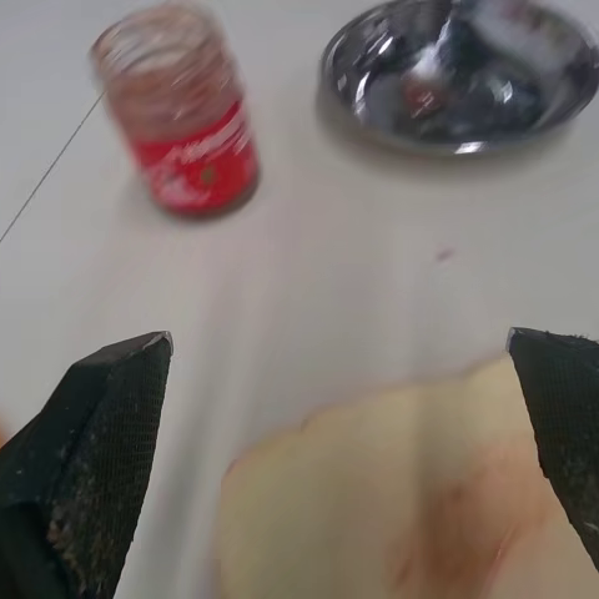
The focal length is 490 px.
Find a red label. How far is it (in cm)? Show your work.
Pixel: (196, 174)
Opposite edges: (149, 183), (252, 146)
Size in pixels = √((252 − 149)² + (183 − 146)²) = 109 px
Actual size ≈ 4.9 cm
Depth = focal length × actual size / size in pixels = 490 × 4.9 / 109 = 22.0 cm
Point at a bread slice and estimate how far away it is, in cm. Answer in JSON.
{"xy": [409, 492], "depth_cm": 15.2}
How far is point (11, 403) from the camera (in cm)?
19.9
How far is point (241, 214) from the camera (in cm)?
24.2
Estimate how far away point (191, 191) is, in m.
0.22
